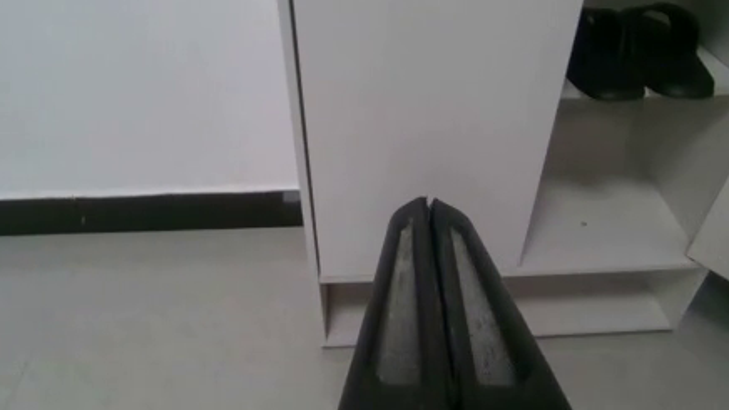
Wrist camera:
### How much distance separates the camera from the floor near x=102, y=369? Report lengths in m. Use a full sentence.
The floor near x=102, y=369 has a depth from the camera of 0.739 meters.

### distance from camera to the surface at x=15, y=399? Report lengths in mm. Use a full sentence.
The z-distance from the camera to the surface at x=15, y=399 is 709 millimeters.

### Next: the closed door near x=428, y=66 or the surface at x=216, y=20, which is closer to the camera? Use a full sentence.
The nearer to the camera, of the closed door near x=428, y=66 and the surface at x=216, y=20, is the closed door near x=428, y=66.

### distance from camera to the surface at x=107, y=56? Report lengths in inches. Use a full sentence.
The distance between the lens and the surface at x=107, y=56 is 29.8 inches.

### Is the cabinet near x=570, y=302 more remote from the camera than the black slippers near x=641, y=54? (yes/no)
yes

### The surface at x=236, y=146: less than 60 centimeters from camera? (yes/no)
no

